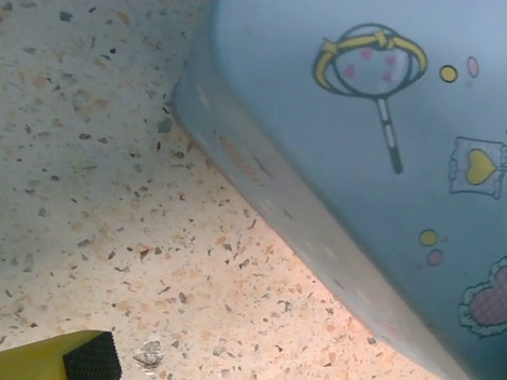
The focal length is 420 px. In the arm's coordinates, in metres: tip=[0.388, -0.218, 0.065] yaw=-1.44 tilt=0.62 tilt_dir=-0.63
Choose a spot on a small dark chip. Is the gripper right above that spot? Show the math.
Small dark chip: pixel (149, 352)
Where the gripper would land: (245, 296)
Error right in the picture ≈ -0.031 m
Error up in the picture ≈ -0.014 m
Picture right, in the arm's axes = (cos(yaw), sin(yaw)) = (cos(-1.44), sin(-1.44)) = (0.130, -0.991)
Picture up, in the arm's axes = (-sin(yaw), cos(yaw)) = (0.991, 0.130)
Move = error right × picture right + error up × picture up = -0.031 × (0.130, -0.991) + (-0.014) × (0.991, 0.130) = (-0.018, 0.029) m
New position = tip + move = (0.388, -0.218) + (-0.018, 0.029) = (0.370, -0.189) m
Distance to move = √((-0.018)² + 0.029²) = 0.034 m
Lined up (within 0.02 m)? 0.034 ≥ 0.02, so no
